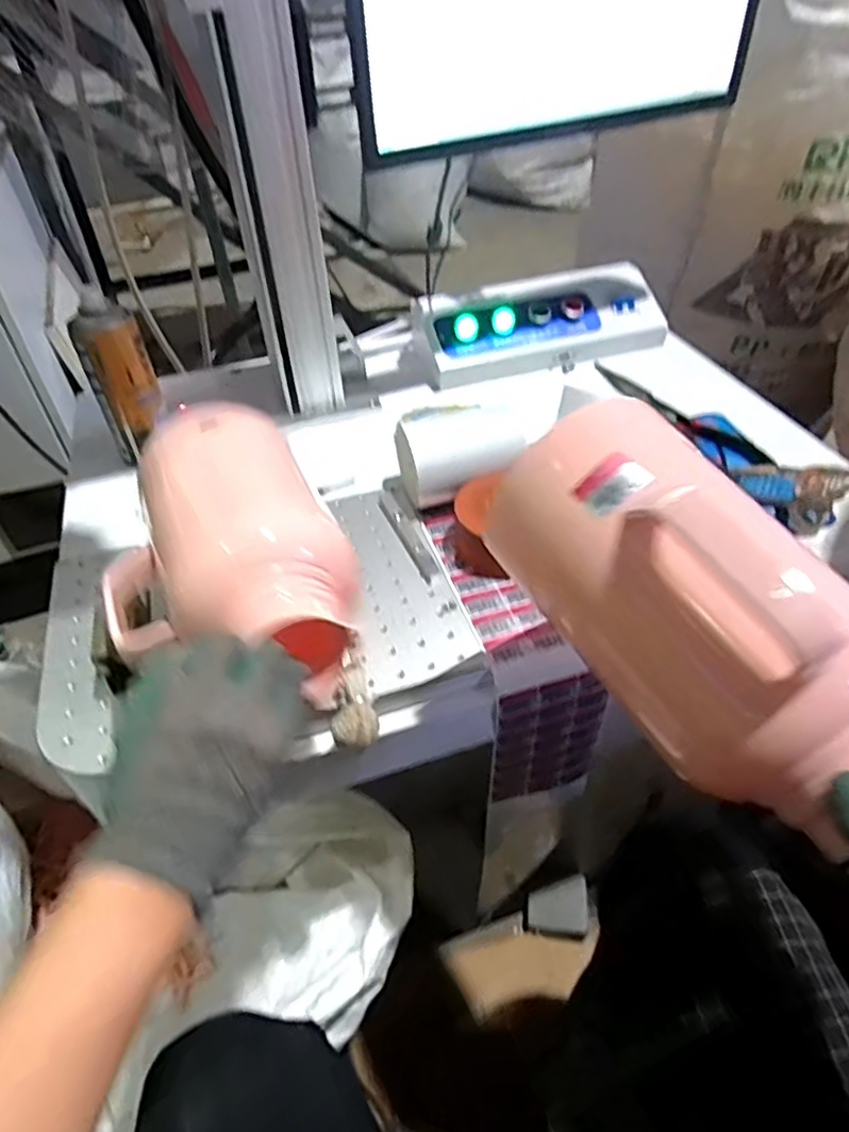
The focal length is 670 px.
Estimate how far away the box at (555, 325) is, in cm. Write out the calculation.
Opposite edges: (413, 347), (658, 303)
True size ≈ 32.0 cm
Size in the image = √((658 − 413)² + (347 − 303)²) = 249 px
Depth = focal length × true size / size in the image = 670 × 32.0 / 249 = 86.1 cm
